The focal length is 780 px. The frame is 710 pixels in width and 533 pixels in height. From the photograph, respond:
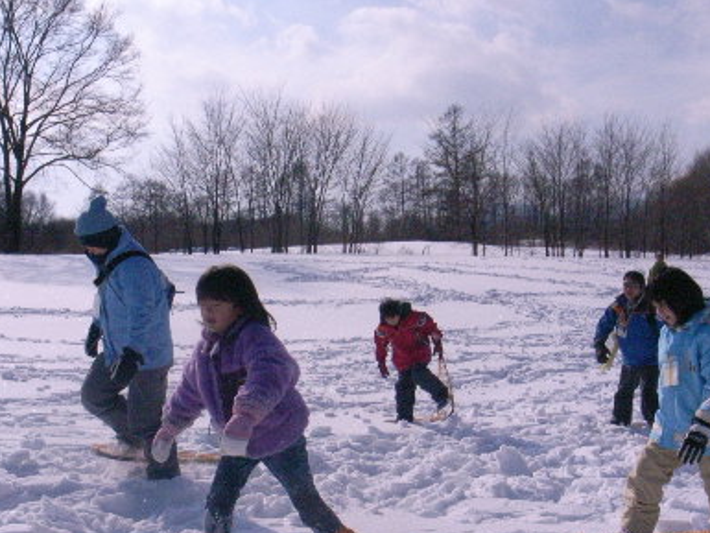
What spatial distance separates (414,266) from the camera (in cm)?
2713

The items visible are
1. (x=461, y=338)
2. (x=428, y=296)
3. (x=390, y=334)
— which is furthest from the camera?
(x=428, y=296)

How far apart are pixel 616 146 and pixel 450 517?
45.6 metres

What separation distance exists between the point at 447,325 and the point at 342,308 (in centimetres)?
299

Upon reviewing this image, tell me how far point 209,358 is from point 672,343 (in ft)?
7.52

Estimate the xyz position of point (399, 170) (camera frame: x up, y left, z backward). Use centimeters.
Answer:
(697, -323, -5668)

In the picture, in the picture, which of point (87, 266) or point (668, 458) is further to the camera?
point (87, 266)

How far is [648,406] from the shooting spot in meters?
7.16

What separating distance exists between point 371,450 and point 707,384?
2932mm

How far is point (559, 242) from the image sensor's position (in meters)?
46.6

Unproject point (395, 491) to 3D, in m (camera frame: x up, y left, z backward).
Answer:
(-1.43, -0.26, -5.02)

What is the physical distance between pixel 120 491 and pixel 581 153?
4490 cm

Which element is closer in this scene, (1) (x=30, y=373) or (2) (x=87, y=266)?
(1) (x=30, y=373)

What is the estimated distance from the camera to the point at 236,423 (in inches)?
127

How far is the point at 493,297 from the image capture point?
65.8 ft

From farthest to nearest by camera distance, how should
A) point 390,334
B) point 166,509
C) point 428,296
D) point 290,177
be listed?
point 290,177
point 428,296
point 390,334
point 166,509

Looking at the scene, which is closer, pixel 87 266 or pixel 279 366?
pixel 279 366

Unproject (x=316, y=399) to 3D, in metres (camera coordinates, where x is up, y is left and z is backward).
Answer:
(-1.39, 0.40, -8.25)

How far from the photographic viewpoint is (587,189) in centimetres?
4663

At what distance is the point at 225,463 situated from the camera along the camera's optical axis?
3522 millimetres

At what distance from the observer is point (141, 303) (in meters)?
4.83

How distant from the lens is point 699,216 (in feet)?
157

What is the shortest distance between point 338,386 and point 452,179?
35.3 metres
